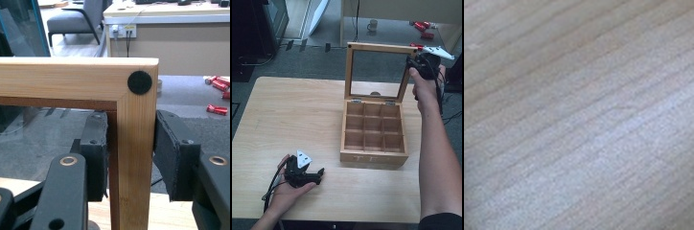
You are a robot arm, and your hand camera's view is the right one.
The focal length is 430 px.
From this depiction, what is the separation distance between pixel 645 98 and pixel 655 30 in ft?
0.076

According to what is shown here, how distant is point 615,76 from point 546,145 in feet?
0.093

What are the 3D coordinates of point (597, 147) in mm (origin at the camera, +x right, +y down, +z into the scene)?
(5, 8, 111)

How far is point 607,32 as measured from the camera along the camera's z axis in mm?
127

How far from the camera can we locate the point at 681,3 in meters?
0.133

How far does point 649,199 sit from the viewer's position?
105 mm

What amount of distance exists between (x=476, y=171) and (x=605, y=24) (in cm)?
5.7

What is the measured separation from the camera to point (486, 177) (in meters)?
0.105

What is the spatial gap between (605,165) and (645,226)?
1.8 cm

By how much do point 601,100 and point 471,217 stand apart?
0.149 ft

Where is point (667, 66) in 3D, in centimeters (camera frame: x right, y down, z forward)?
(2.5, -1.4, 12.3)

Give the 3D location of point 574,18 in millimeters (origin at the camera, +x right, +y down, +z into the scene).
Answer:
(-2, -29, 129)

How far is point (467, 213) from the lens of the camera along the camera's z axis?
0.332 ft

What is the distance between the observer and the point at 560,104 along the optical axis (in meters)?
0.116

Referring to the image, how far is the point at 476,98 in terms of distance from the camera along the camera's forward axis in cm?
11.5

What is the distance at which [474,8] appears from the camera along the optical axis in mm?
129

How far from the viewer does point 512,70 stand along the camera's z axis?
12.0 cm
